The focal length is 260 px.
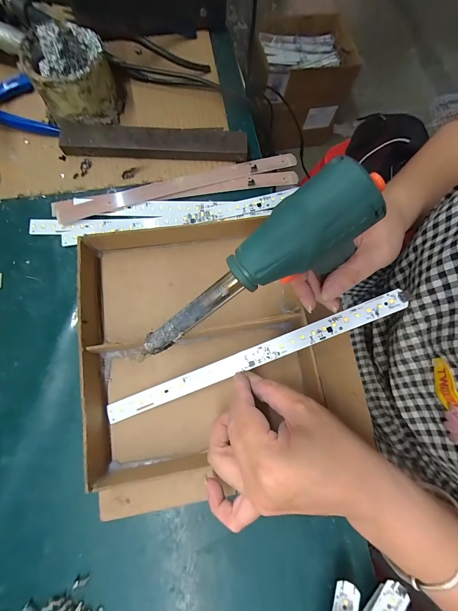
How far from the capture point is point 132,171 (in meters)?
0.305

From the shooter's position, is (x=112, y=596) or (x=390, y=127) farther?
(x=390, y=127)

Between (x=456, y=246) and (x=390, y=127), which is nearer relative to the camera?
(x=456, y=246)

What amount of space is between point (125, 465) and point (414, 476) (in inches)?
11.81

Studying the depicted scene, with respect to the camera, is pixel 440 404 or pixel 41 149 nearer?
pixel 440 404

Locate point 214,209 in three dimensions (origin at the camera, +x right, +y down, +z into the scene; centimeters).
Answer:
(-1.7, -10.8, 29.4)

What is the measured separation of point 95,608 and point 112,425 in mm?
138

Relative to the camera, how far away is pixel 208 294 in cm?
17.0

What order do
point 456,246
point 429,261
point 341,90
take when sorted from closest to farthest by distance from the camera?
point 456,246
point 429,261
point 341,90

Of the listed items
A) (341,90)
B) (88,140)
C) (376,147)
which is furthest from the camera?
(341,90)

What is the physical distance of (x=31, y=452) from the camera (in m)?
0.240

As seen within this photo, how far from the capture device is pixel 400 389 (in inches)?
9.51

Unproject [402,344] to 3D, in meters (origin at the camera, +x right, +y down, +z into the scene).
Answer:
(0.153, 0.035, 0.233)

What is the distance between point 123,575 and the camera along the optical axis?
8.71 inches

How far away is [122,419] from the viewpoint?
9.55 inches

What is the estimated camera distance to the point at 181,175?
0.995 ft

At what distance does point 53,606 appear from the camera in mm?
211

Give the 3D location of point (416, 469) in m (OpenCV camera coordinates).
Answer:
(0.201, 0.176, 0.282)

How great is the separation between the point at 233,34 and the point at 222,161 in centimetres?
130.8

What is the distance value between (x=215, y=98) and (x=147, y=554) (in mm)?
483

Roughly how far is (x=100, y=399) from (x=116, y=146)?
26.8 centimetres

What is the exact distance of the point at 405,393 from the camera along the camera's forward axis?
9.33 inches

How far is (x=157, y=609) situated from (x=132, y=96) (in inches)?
20.58
